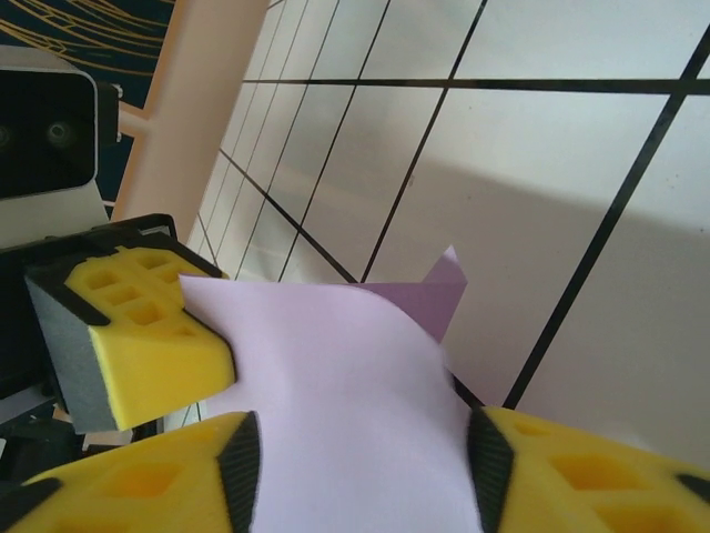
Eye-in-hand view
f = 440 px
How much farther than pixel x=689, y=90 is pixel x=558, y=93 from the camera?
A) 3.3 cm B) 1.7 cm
A) 3.3 cm

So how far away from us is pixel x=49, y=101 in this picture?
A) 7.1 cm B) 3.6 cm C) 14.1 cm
C) 14.1 cm

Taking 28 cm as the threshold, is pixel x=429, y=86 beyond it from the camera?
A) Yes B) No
B) No

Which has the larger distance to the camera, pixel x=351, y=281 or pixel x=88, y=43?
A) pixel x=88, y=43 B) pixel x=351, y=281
A) pixel x=88, y=43

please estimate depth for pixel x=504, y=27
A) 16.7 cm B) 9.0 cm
A) 16.7 cm

